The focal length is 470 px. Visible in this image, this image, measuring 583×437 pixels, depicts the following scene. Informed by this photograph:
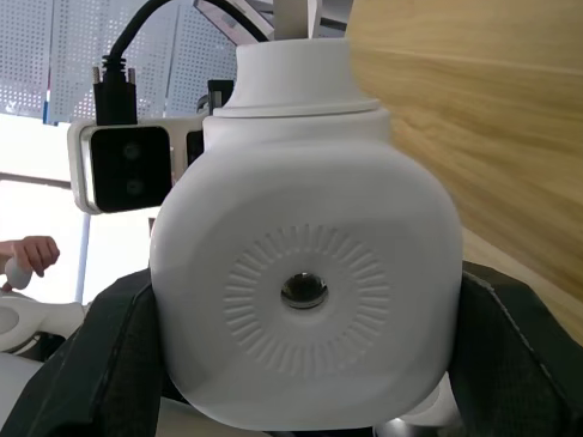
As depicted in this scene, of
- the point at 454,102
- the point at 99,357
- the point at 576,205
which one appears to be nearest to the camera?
the point at 99,357

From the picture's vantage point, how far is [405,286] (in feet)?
0.278

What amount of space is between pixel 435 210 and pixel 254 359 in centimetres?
4.3

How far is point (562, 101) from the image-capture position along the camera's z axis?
1.225 feet

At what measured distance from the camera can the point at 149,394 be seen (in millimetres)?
79

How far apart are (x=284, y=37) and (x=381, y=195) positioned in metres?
0.041

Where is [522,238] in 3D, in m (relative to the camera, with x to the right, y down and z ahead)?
(0.193, 0.017, 0.401)

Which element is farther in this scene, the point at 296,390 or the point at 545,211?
the point at 545,211

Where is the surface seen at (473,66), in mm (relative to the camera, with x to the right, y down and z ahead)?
(177, -149, 466)

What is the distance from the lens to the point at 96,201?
214 millimetres

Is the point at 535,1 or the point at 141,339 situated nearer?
the point at 141,339

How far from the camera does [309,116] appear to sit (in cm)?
8.4

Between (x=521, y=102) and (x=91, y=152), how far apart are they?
35.8 centimetres

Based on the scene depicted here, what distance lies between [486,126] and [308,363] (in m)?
0.416

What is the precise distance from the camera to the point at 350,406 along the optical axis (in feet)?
0.296

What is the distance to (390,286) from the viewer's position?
0.277 ft

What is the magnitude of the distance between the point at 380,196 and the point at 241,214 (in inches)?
0.93

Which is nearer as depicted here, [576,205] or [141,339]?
[141,339]

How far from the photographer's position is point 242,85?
0.295 feet

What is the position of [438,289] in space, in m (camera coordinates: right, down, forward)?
(0.026, 0.013, 0.085)

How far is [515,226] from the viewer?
408mm

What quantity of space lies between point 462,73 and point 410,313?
1.483ft

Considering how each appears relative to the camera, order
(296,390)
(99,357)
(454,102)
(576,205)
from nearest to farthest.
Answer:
(99,357) < (296,390) < (576,205) < (454,102)
